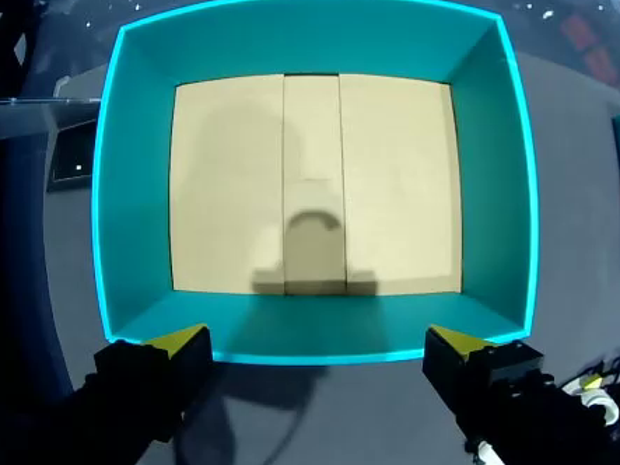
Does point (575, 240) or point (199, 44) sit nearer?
point (199, 44)

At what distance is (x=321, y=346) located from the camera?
214 millimetres

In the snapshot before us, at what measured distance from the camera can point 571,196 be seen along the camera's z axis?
32.0 cm

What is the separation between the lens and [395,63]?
28.8cm

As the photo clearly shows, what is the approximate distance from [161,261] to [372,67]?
13.12 inches

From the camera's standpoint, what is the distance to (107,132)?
0.680ft

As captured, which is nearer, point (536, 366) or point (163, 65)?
point (536, 366)

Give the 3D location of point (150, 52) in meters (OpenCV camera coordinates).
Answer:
(-0.176, -0.190, 0.242)

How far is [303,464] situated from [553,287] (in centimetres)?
46.5

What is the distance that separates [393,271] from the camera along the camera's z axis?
12.96 inches

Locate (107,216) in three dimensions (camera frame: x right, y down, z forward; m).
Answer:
(-0.179, -0.013, 0.217)

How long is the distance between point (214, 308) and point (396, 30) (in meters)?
0.33

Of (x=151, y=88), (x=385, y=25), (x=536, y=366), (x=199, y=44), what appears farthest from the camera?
(x=151, y=88)

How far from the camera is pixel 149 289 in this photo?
282mm

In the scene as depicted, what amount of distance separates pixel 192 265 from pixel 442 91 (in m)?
0.38

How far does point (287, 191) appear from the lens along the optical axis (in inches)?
12.99

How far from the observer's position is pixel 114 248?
0.23 metres

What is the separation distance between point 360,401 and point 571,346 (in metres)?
0.38

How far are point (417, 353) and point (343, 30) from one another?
291mm

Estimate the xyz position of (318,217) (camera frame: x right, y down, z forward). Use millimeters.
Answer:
(9, -16, 330)

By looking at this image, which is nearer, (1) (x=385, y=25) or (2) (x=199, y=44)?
(1) (x=385, y=25)

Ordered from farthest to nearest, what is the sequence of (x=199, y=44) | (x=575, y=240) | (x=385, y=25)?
(x=575, y=240) > (x=199, y=44) > (x=385, y=25)

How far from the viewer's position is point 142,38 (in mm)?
215
